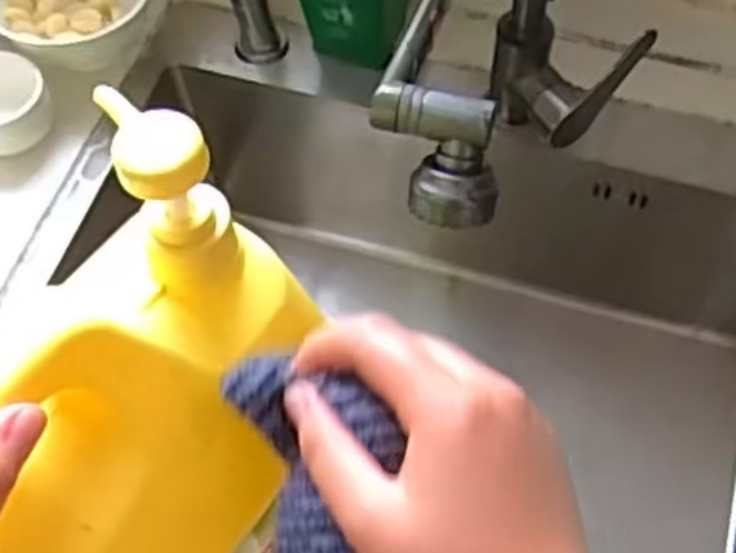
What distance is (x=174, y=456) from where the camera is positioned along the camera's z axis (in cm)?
33.6

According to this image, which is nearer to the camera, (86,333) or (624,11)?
(86,333)

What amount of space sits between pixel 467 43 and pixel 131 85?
26.3 centimetres

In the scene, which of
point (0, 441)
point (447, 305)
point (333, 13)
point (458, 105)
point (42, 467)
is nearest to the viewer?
point (0, 441)

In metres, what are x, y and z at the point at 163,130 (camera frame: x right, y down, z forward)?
(-0.065, -0.047, 0.310)

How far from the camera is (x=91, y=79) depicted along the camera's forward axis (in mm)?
744

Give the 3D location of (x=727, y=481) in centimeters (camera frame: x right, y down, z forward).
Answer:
(29.4, 16.8, 76.0)

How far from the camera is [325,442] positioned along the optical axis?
1.041 ft

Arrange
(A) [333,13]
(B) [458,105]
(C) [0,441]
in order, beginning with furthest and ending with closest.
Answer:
(A) [333,13] → (B) [458,105] → (C) [0,441]

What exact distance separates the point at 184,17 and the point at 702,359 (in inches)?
20.49

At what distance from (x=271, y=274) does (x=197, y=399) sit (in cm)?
5.7

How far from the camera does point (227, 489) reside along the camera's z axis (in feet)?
1.169

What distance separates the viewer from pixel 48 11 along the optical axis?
2.384 feet

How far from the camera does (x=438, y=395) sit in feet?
0.980

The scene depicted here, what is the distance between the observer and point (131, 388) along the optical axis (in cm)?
32.2

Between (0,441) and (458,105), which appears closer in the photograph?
(0,441)

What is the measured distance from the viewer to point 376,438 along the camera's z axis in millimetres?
317

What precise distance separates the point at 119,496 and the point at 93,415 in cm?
2.9

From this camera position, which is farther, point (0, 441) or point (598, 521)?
point (598, 521)

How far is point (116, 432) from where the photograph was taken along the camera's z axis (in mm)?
325

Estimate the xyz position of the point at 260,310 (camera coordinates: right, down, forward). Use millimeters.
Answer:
(-40, 13, 360)

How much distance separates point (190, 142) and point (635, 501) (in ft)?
1.935

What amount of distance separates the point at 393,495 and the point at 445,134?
25.2 centimetres
